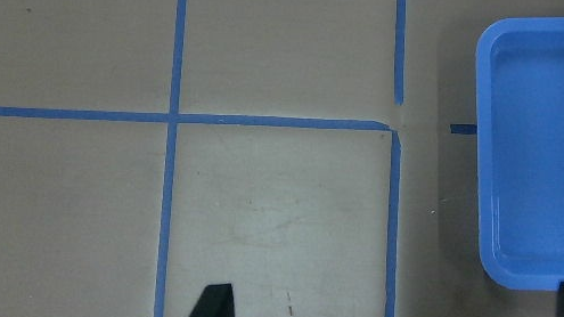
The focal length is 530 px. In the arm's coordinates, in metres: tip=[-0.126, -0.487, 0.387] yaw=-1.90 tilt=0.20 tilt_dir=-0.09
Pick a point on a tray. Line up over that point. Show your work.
Tray: pixel (484, 164)
Spot straight below the gripper: (388, 187)
Gap right in the picture ≈ 0.093 m
Gap up in the picture ≈ 0.023 m
Picture right, in the arm's axes = (cos(yaw), sin(yaw)) = (cos(-1.90), sin(-1.90)) = (-0.323, -0.946)
Picture up, in the arm's axes = (-sin(yaw), cos(yaw)) = (0.946, -0.323)
Move = gap right · picture right + gap up · picture up = 0.093 · (-0.323, -0.946) + 0.023 · (0.946, -0.323) = (-0.008, -0.095) m
Target = tip + move = (-0.126, -0.487) + (-0.008, -0.095) = (-0.134, -0.582) m
Length of the move = √((-0.008)² + (-0.095)²) = 0.095 m
Lined up to begin with (within 0.02 m)? 0.095 ≥ 0.02, so no
